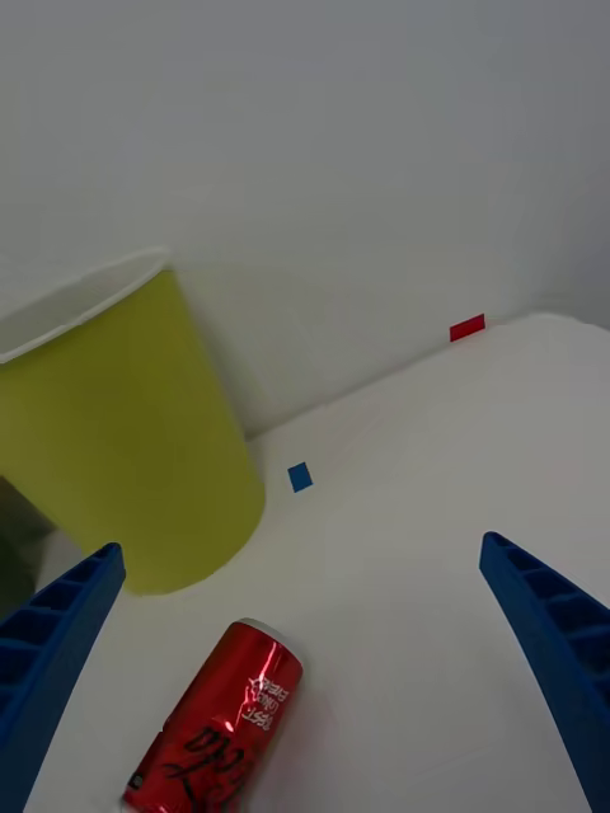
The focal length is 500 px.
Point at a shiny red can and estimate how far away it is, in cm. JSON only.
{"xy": [210, 746], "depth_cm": 24.5}
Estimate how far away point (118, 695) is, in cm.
34.6
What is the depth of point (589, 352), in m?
0.47
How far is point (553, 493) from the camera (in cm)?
35.5
